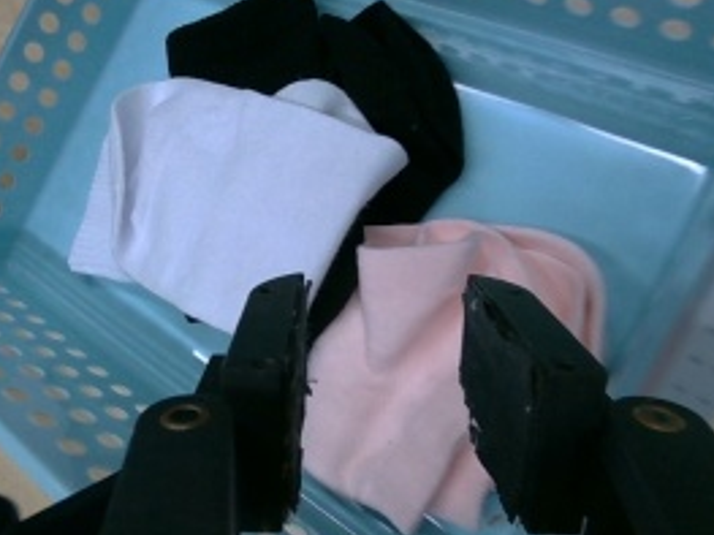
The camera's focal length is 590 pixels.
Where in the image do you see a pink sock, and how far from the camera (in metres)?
414,340, 0.189 m

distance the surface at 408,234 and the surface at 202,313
Approx. 0.076 m.

